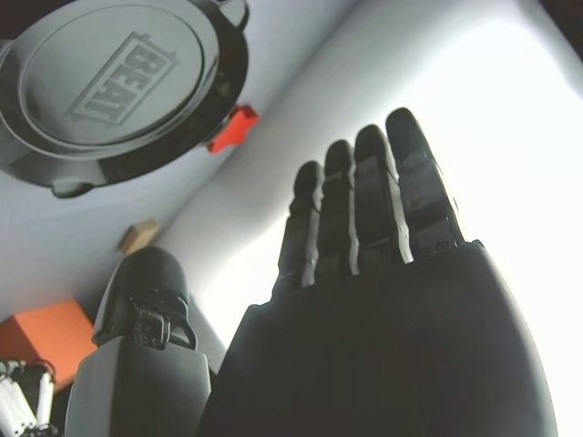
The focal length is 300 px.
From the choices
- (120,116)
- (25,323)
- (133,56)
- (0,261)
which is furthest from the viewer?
(25,323)

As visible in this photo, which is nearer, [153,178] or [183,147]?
[183,147]

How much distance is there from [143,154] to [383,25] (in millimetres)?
251

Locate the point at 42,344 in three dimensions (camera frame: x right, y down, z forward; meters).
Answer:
(-0.338, 0.141, 0.368)

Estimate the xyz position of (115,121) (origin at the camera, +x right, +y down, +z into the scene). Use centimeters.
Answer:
(-13.4, -7.6, 20.3)

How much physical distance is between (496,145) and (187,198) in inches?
14.74

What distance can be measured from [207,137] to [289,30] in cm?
11.2

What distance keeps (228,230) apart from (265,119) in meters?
0.166

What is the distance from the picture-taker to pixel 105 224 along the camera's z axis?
321 mm

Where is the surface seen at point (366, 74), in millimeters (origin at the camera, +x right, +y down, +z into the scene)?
(57, -163, 309)

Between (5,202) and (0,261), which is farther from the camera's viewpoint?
(0,261)

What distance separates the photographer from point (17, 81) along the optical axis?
5.43 inches

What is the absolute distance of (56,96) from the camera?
0.159 metres

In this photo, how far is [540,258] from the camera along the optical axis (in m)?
0.337

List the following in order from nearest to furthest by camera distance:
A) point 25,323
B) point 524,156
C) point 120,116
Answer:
1. point 120,116
2. point 524,156
3. point 25,323

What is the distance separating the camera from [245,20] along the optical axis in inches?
6.84

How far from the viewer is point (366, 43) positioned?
11.71 inches

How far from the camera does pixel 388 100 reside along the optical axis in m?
0.315

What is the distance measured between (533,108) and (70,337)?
619 mm

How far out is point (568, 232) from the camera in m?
0.316

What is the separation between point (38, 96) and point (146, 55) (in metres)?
0.060

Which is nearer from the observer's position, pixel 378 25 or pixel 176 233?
pixel 378 25

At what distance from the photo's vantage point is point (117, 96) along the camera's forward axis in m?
0.187
